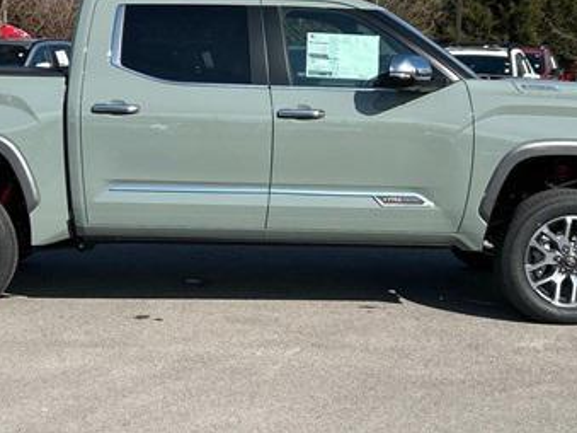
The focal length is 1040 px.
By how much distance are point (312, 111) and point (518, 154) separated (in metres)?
1.21

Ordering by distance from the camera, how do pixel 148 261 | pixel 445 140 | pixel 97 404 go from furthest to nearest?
1. pixel 148 261
2. pixel 445 140
3. pixel 97 404

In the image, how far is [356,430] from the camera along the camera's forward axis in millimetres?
4598

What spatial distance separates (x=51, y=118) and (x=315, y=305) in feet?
6.60

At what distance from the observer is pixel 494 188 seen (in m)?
6.09

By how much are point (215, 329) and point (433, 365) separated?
4.19 ft

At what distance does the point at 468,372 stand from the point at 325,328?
99cm

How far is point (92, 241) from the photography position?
6299mm

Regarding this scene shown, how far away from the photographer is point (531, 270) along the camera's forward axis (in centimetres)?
624

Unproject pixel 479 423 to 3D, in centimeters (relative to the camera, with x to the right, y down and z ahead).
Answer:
(84, 91, 473)

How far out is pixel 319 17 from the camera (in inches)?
242

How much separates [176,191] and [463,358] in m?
1.85

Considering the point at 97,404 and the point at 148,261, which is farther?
the point at 148,261

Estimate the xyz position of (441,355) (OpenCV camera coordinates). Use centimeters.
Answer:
(81, 74, 568)

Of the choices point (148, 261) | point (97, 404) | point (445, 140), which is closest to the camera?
point (97, 404)

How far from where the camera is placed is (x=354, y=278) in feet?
24.3

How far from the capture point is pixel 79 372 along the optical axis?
5.23 metres

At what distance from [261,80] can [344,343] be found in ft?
5.15

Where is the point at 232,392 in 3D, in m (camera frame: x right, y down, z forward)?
(-0.27, 0.83, 5.01)

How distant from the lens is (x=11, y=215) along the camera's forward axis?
21.7 feet

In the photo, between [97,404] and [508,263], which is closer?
[97,404]

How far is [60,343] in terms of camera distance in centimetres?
571

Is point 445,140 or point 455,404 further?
point 445,140
